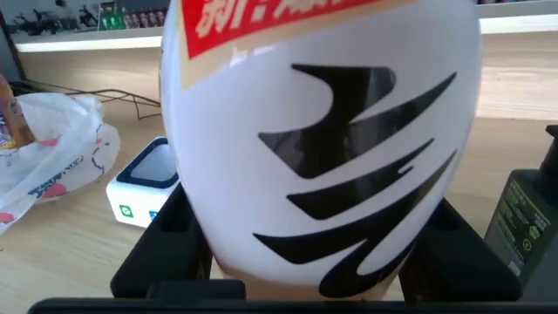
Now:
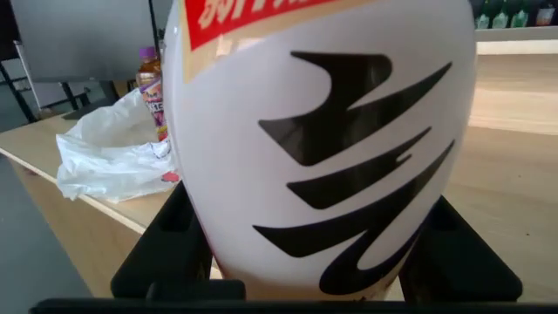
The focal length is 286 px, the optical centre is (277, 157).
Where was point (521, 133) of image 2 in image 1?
hidden
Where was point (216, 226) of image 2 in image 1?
moved
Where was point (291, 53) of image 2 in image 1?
moved
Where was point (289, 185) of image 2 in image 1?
moved
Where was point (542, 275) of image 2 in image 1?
hidden
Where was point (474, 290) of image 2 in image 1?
on the gripper
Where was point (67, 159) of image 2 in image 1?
out of view
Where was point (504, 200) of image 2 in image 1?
hidden
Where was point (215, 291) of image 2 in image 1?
on the gripper
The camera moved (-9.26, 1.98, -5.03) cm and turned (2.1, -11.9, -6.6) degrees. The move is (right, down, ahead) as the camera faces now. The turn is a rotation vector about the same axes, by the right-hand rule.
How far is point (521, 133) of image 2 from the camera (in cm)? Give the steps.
Match in image 1: hidden, so can't triangulate
Estimated depth ≈ 50.1 cm
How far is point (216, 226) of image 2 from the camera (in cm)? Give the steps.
Match in image 1: it moved, so can't triangulate
Estimated depth ≈ 7.2 cm
